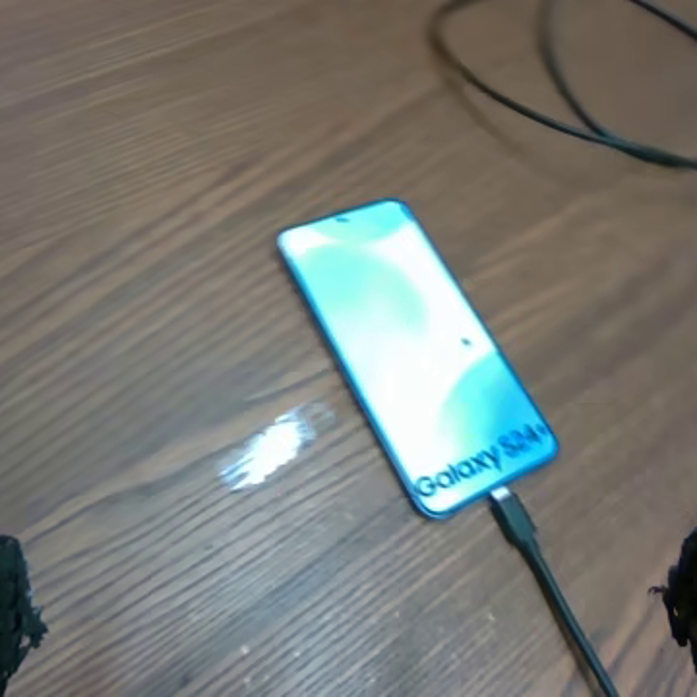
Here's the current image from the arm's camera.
Operator: How long is it, the phone at (417, 349)?
Robot: 15.4 cm
Operator: depth from camera for the phone at (417, 349)
Robot: 29.6 cm
